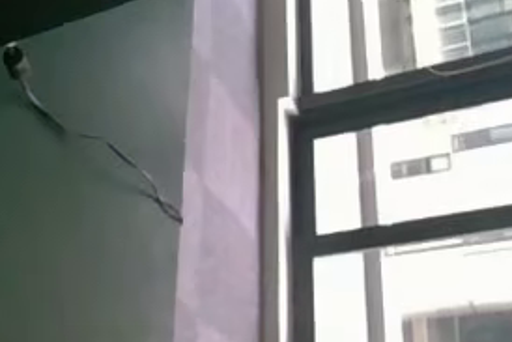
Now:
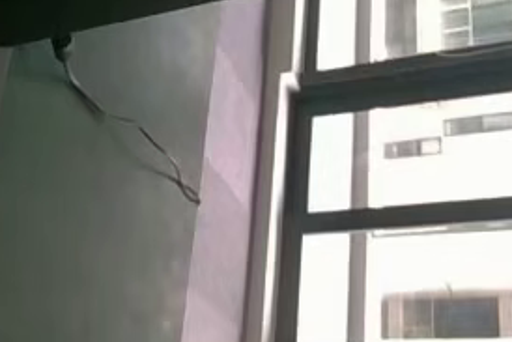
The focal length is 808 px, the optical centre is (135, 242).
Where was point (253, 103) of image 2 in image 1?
[252, 130]
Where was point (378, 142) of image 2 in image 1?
[384, 162]
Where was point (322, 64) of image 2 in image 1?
[319, 86]
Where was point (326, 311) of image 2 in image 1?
[344, 333]
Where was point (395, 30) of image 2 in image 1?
[393, 51]
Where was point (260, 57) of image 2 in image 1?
[256, 84]
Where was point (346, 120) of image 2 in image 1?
[348, 140]
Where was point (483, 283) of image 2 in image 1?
[505, 296]
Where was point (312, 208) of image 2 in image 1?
[321, 230]
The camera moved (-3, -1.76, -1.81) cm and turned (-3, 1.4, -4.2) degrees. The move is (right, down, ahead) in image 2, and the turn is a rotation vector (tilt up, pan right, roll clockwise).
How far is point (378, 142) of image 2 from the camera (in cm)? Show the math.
Same point in image 1: (384, 162)
Lens distortion: small
Without the rotation = (384, 162) rotated by (3, -1.4, 4.2) degrees = (371, 138)
Parallax in x = 371 - 378 = -7 px, too small to triangulate
Estimated depth ~ 265.3 cm
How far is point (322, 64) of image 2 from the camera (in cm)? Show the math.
Same point in image 1: (319, 86)
Lens distortion: small
Without the rotation = (319, 86) rotated by (3, -1.4, 4.2) degrees = (313, 56)
Parallax in x = 313 - 322 = -9 px, too small to triangulate
Estimated depth ~ 273.5 cm
